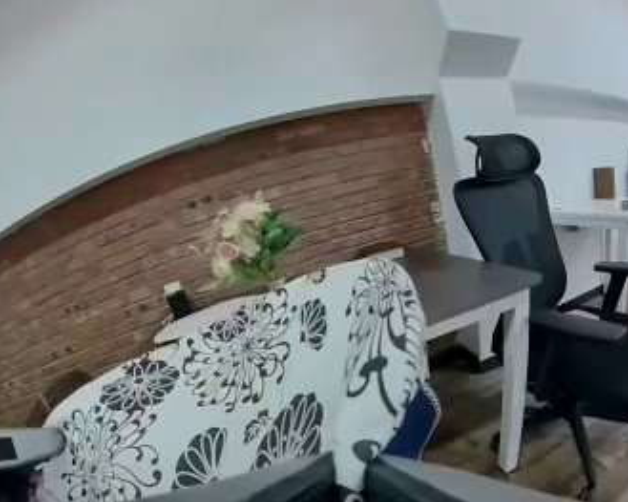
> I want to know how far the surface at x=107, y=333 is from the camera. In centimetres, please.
around 122.6 centimetres
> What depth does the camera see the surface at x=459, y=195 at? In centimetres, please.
around 81.8 centimetres
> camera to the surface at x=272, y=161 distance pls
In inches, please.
around 50.0 inches
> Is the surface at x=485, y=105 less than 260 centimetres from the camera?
yep
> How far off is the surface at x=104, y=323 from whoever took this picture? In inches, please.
around 48.1 inches
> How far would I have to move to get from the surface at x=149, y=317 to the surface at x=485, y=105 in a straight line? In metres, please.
around 1.817 metres
